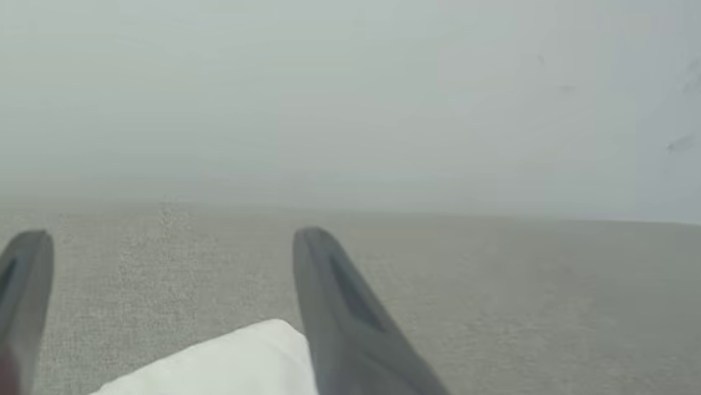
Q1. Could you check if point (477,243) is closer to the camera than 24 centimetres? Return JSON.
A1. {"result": false}

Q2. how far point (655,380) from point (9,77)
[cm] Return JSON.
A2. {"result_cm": 52.0}

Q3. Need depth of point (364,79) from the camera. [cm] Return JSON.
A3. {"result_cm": 63.0}

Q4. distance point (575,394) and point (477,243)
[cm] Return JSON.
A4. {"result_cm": 15.2}

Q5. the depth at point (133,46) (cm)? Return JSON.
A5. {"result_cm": 51.5}

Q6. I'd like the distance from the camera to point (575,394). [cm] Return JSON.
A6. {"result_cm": 37.0}

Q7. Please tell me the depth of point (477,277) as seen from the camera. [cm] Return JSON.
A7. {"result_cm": 45.3}

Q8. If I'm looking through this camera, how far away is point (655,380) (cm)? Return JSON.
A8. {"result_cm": 40.5}

